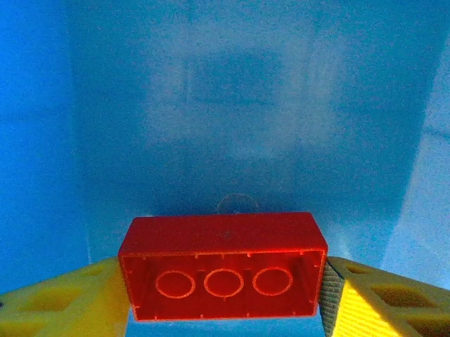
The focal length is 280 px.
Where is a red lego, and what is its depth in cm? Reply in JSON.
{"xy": [209, 267], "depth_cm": 8.7}
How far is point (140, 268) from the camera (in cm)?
8.8
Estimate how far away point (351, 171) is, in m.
0.10
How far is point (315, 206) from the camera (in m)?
0.11
